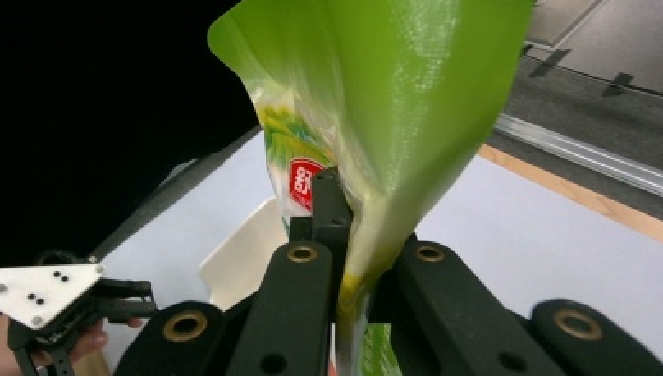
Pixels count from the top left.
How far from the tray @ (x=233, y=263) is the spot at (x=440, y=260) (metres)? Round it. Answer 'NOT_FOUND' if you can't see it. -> 0.3 metres.
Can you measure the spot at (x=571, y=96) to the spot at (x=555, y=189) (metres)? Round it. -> 1.3 metres.
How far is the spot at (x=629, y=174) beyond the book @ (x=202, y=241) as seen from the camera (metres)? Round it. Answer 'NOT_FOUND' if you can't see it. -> NOT_FOUND
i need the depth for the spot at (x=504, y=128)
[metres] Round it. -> 1.4 metres.
